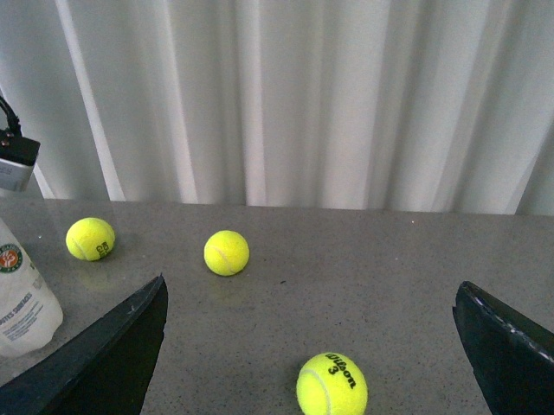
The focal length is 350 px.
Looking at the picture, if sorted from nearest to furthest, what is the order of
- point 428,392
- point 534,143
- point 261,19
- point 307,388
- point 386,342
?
point 307,388 < point 428,392 < point 386,342 < point 261,19 < point 534,143

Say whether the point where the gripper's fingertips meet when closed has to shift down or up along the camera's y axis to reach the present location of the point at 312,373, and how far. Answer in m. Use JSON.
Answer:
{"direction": "down", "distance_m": 0.129}

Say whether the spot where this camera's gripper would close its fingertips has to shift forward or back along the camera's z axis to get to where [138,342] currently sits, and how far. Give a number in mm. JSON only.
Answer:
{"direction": "back", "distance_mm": 18}

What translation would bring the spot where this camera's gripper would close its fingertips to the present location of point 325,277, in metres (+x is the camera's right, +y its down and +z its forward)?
(0.065, 0.078, 0.420)

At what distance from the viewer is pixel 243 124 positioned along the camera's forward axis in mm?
633

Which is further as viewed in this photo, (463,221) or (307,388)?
(463,221)

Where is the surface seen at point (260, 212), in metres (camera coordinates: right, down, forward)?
(-0.034, 0.001, 0.688)

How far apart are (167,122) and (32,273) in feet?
1.179

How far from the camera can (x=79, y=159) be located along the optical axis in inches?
27.41

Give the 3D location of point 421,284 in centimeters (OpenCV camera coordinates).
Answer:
(21.5, 10.9, 51.1)

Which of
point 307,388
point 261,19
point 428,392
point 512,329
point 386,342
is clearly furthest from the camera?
point 261,19

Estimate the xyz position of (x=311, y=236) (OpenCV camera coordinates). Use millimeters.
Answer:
(60, 44, 617)

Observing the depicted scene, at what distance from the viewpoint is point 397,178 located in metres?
0.707

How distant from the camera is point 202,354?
40.3cm

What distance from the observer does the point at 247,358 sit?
399mm

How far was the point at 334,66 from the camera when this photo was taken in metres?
0.579

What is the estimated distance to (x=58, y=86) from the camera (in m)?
0.615

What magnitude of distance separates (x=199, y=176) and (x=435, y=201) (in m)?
0.476

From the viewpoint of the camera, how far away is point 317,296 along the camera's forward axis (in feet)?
1.594

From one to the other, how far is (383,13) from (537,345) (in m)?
0.564

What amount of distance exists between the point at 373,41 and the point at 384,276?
36.9 centimetres

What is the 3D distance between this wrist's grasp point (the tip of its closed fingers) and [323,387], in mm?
248

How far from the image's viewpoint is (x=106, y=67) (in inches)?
22.58

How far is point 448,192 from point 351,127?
0.843 ft

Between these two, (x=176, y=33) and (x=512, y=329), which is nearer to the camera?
(x=512, y=329)

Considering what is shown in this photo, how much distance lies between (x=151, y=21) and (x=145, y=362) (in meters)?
0.592
